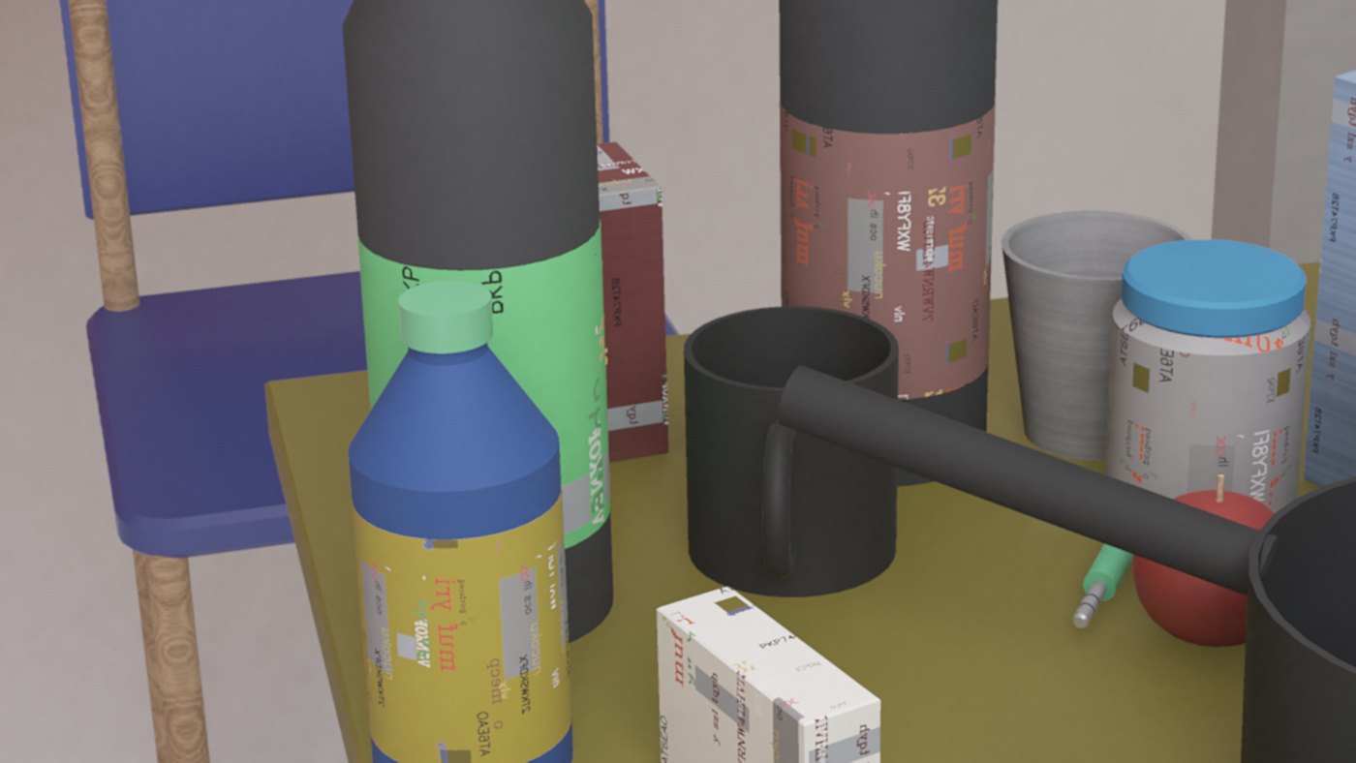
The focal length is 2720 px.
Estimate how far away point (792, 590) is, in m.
1.048
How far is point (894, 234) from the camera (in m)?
1.090
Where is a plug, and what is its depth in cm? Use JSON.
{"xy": [1101, 582], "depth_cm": 103.6}
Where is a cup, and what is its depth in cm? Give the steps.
Position in the image: (1070, 319)
Endpoints: (1024, 425), (1107, 211)
Apparent size = √((1107 - 1024)² + (425 - 211)²) = 230 px
True size ≈ 10.0 cm
Depth = focal length × true size / apparent size = 2720 × 10.0 / 230 = 118.3 cm
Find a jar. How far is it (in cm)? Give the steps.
Position in the image: (1209, 371)
Endpoints: (1110, 365), (1305, 380)
Apparent size = √((1305 - 1110)² + (380 - 365)²) = 196 px
True size ≈ 7.6 cm
Depth = focal length × true size / apparent size = 2720 × 7.6 / 196 = 105.5 cm
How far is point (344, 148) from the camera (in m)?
2.150
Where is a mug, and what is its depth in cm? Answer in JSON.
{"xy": [775, 475], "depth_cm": 99.5}
